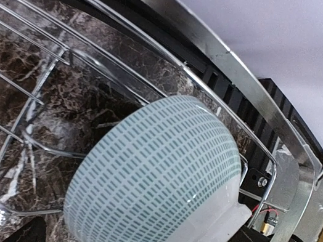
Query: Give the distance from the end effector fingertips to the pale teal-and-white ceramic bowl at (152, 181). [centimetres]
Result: That's about 4 centimetres.
